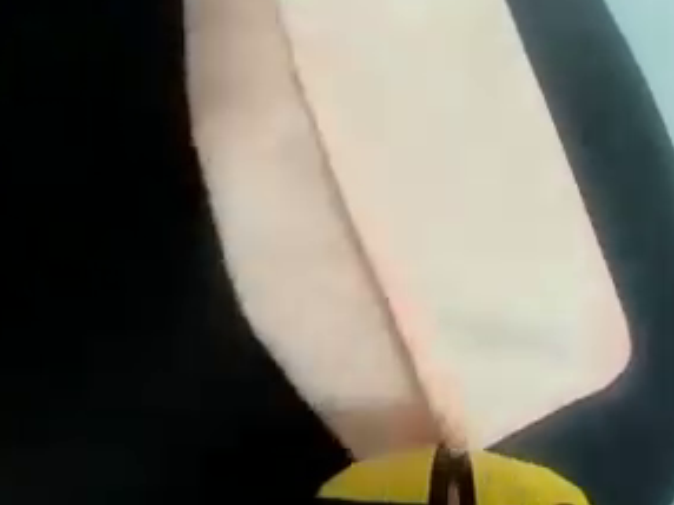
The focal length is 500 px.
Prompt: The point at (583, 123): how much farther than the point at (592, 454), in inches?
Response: 4.6 inches.

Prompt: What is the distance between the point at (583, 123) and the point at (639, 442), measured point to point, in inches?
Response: About 10.9 inches apart.

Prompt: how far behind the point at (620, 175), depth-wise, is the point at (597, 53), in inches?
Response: 2.6 inches.

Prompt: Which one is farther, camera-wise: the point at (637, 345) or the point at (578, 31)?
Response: I think the point at (578, 31).

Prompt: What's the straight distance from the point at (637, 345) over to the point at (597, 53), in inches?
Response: My estimate is 13.2 inches.

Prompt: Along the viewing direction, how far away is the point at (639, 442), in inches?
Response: It's about 11.9 inches away.

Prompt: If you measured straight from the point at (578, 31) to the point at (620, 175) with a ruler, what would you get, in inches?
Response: About 7.2 inches, straight-line.

